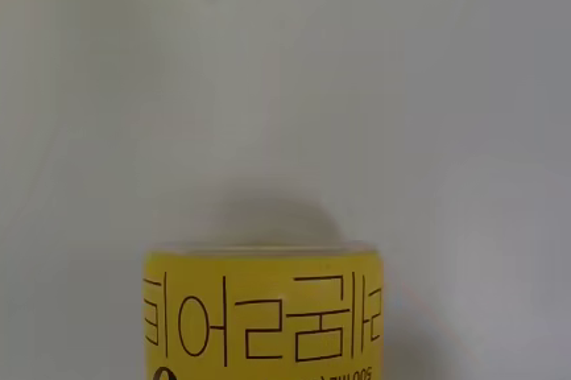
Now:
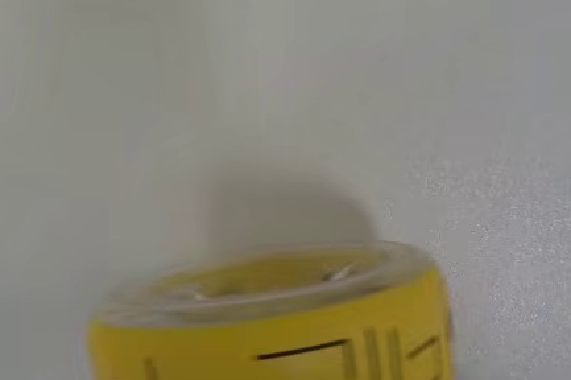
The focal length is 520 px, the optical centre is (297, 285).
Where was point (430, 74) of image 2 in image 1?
[317, 125]
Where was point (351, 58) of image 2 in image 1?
[263, 112]
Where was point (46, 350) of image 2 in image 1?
[32, 316]
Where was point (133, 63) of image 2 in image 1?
[109, 109]
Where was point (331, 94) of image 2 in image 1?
[248, 136]
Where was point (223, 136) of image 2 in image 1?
[171, 162]
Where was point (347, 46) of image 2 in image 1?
[260, 104]
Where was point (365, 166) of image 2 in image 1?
[272, 187]
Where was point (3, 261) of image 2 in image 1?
[3, 248]
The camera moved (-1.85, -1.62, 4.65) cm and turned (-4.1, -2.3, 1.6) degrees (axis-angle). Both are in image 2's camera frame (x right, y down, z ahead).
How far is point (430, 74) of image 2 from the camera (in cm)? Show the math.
In image 1: (317, 125)
Lens distortion: small
With the camera's turn undone = (317, 125) rotated by (4.1, 2.3, -1.6) degrees = (334, 82)
Shift in x = 334 - 430 = -96 px
Pixels from centre = 334 - 297 = 37 px
Depth = (focal length * move right - pixels from centre * move ahead) / shift = (520 * (-1.85) - 37 * 4.65) / (-96) = (-962 - 172.05) / (-96) = -1134.05 / (-96) = 11.8 cm
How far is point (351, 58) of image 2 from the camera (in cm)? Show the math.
In image 1: (263, 112)
Lens distortion: small
With the camera's turn undone = (263, 112) rotated by (4.1, 2.3, -1.6) degrees = (278, 71)
Shift in x = 278 - 351 = -73 px
Pixels from centre = 278 - 297 = -19 px
Depth = (focal length * move right - pixels from centre * move ahead) / shift = (520 * (-1.85) - (-19) * 4.65) / (-73) = (-962 - (-88.35)) / (-73) = -873.65 / (-73) = 12.0 cm
